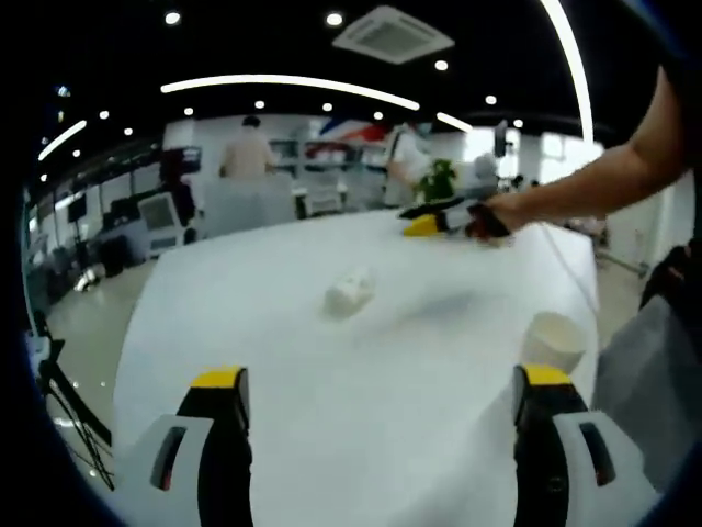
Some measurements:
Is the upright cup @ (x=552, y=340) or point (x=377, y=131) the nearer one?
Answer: upright cup @ (x=552, y=340)
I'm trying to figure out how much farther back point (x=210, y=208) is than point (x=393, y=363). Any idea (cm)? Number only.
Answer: 53.9
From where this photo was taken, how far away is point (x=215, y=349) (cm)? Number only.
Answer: 28.2
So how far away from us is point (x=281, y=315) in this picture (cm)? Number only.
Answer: 38.2
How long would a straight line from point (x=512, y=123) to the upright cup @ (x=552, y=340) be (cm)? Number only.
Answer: 598.1
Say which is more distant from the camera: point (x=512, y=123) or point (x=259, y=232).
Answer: point (x=512, y=123)
